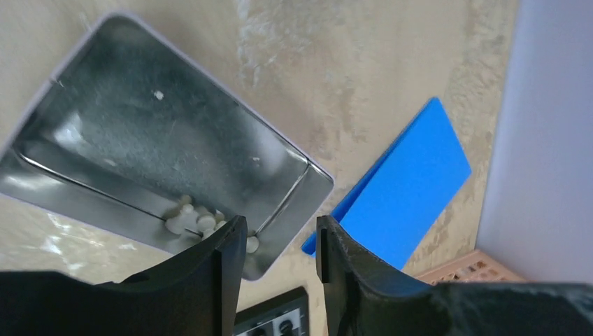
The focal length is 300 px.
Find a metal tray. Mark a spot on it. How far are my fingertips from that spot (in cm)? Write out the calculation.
Where the fingertips would meet: pixel (285, 221), depth ≈ 14.8 cm
Metal tray: pixel (136, 136), depth ≈ 21.3 cm
Forward = object depth − fingertip depth = 21.3 − 14.8 = 6.5 cm
Right of the fingertips ≈ -11.0 cm
Down from the fingertips ≈ -5.0 cm
Distance = √(forward² + right² + down²) = √(6.5² + (-11.0)² + (-5.0)²) = 13.7 cm
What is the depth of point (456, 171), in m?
0.403
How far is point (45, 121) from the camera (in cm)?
18.6
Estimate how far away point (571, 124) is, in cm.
35.5
